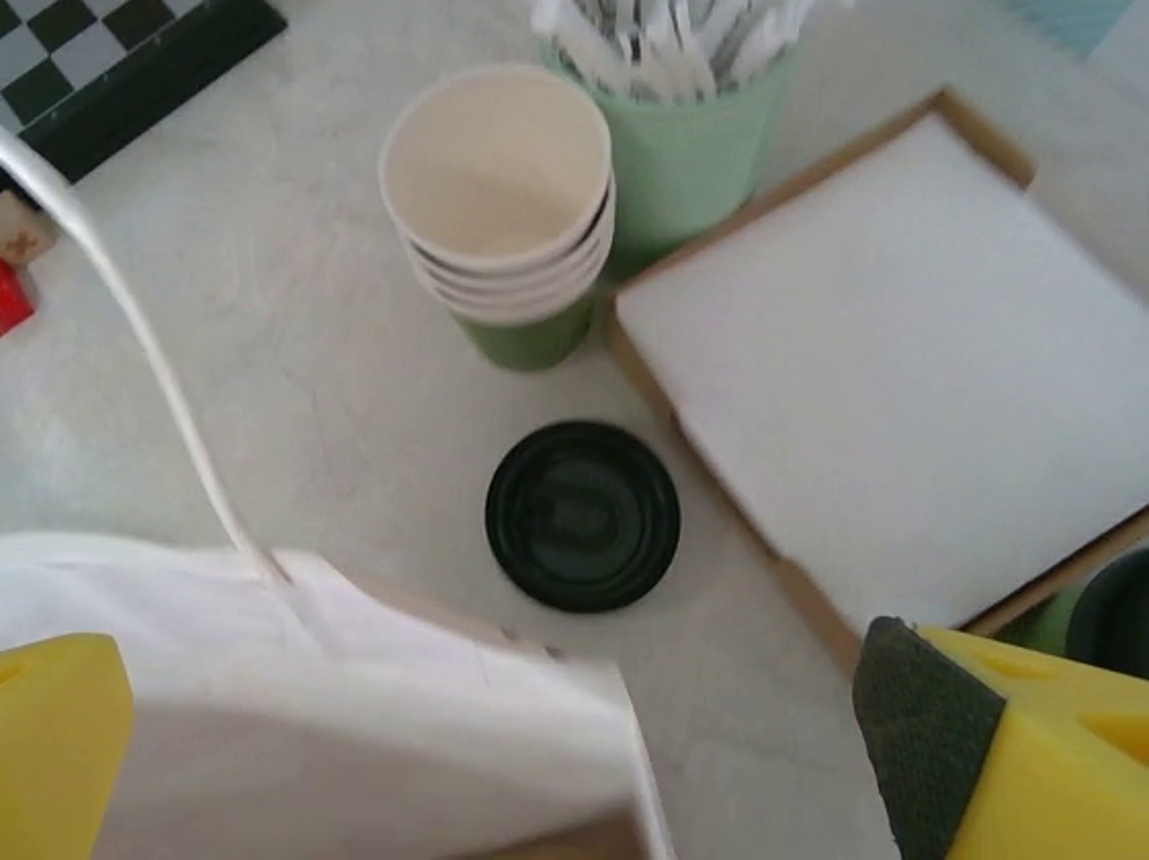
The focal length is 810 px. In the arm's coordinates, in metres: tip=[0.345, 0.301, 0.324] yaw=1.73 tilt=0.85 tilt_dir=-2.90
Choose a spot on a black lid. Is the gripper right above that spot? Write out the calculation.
Black lid: pixel (582, 506)
Spot straight below the gripper: (559, 693)
Gap right in the picture ≈ 0.015 m
Gap up in the picture ≈ 0.085 m
Picture right, in the arm's axes = (cos(yaw), sin(yaw)) = (cos(1.73), sin(1.73)) = (-0.159, 0.987)
Picture up, in the arm's axes = (-sin(yaw), cos(yaw)) = (-0.987, -0.159)
Move = gap right × picture right + gap up × picture up = 0.015 × (-0.159, 0.987) + 0.085 × (-0.987, -0.159) = (-0.086, 0.001) m
Goal = tip + move = (0.345, 0.301) + (-0.086, 0.001) = (0.259, 0.302) m
Distance to move = √((-0.086)² + 0.001²) = 0.086 m
Lined up (within 0.02 m)? 0.086 ≥ 0.02, so no
